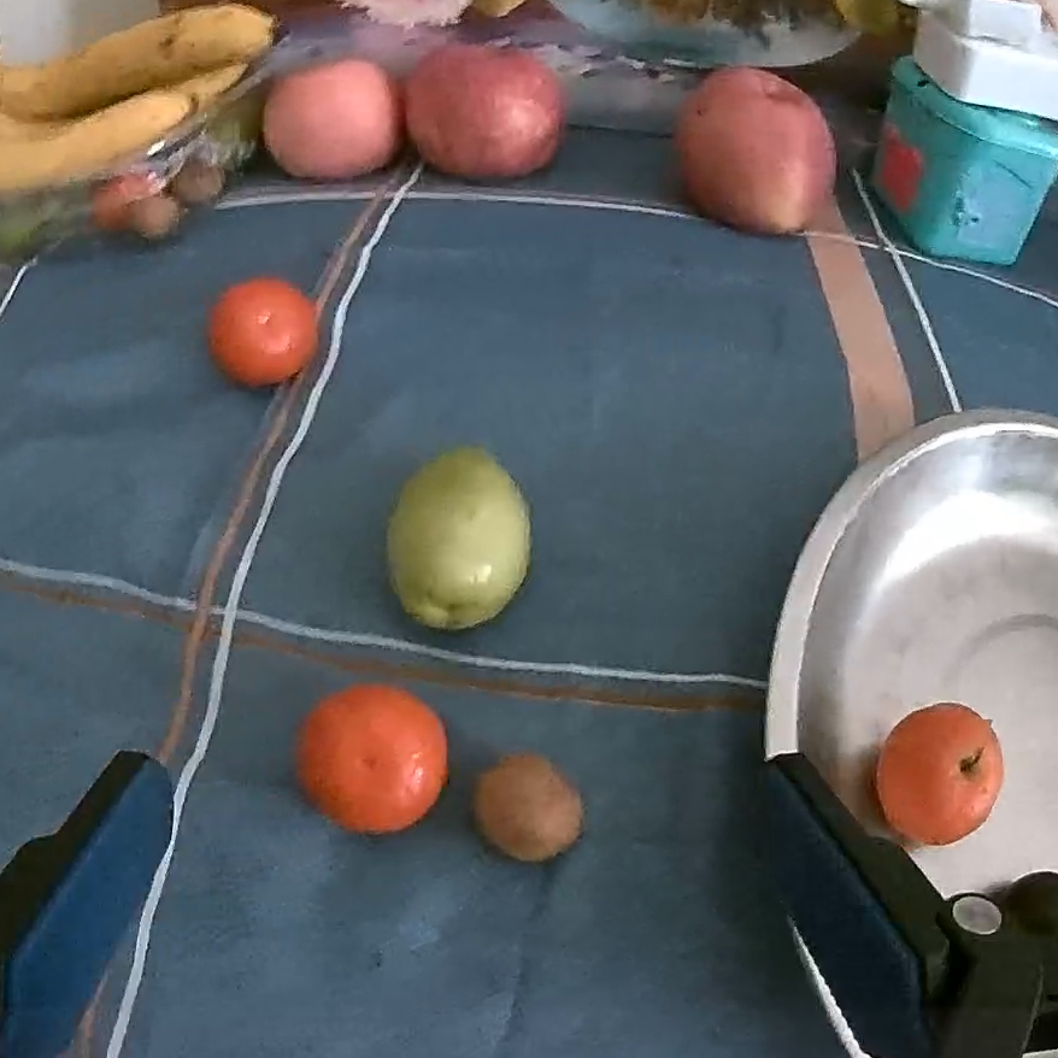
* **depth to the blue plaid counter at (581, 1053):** 14.2cm
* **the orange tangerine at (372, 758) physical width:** 3.5cm
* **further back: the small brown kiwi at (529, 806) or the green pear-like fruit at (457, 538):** the green pear-like fruit
